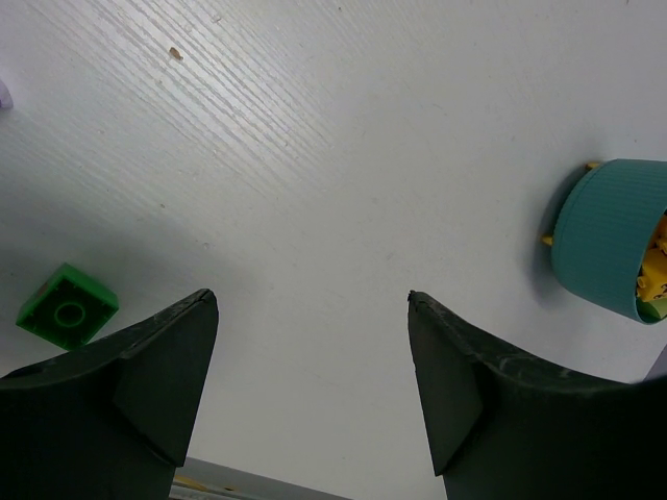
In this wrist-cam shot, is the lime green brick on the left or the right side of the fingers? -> Left.
